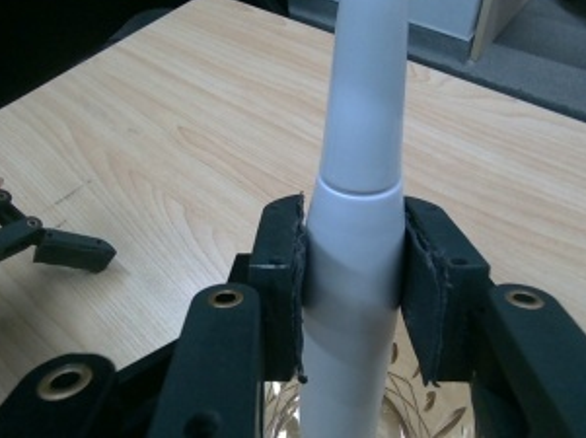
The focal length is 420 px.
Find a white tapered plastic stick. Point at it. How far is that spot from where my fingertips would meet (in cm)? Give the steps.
Where the fingertips would meet: pixel (346, 228), depth ≈ 11.2 cm
White tapered plastic stick: pixel (357, 209), depth ≈ 8.3 cm
Forward = object depth - fingertip depth = 8.3 - 11.2 = -2.9 cm
Right of the fingertips ≈ 0.0 cm
Down from the fingertips ≈ -0.6 cm
Straight-line distance = √(forward² + right² + down²) = √((-2.9)² + 0.0² + (-0.6)²) = 3.0 cm
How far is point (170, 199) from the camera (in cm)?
29.8
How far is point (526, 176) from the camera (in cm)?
29.2
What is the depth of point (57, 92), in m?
0.388
